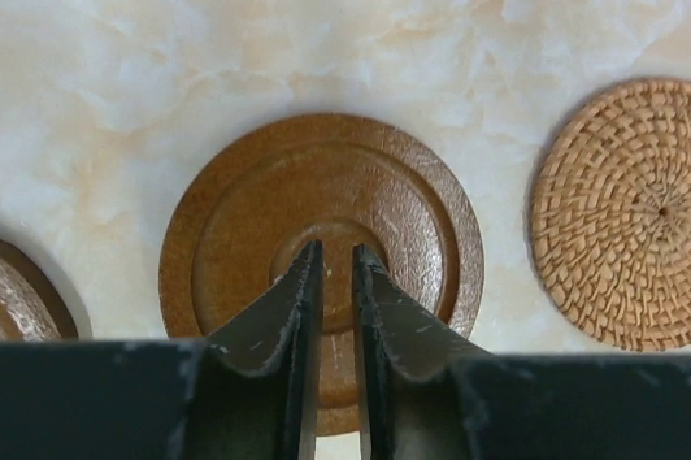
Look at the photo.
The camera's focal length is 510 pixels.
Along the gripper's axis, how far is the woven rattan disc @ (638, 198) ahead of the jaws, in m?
0.042 meters

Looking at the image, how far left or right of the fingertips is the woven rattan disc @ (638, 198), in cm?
11.5 centimeters right

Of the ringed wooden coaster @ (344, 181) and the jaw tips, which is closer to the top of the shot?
the ringed wooden coaster @ (344, 181)

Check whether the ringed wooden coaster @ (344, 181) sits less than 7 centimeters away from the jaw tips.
yes

